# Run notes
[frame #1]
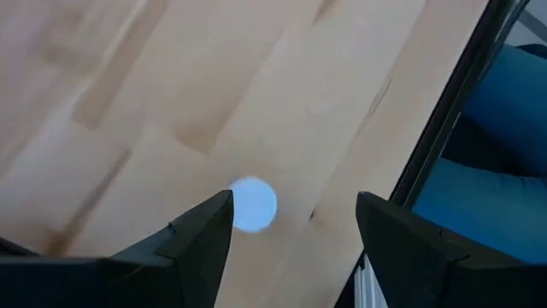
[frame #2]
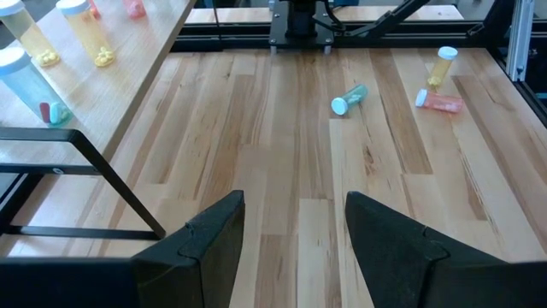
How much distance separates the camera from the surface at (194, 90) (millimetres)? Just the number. 485
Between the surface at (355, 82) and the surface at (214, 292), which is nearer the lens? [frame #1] surface at (214, 292)
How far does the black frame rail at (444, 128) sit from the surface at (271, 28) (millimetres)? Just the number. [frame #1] 164
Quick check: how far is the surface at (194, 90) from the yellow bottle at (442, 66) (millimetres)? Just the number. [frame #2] 409
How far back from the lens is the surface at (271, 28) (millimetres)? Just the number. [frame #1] 207
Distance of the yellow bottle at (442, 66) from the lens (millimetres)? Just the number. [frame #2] 433
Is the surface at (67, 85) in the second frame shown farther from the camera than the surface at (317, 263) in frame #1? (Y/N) Y
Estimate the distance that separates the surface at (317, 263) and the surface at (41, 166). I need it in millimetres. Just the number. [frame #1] 202
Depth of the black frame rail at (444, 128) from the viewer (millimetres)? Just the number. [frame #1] 230
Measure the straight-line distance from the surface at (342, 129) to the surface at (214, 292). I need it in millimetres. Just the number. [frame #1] 166
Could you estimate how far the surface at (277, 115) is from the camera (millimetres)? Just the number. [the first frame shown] 208
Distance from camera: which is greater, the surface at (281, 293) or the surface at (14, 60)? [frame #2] surface at (281, 293)
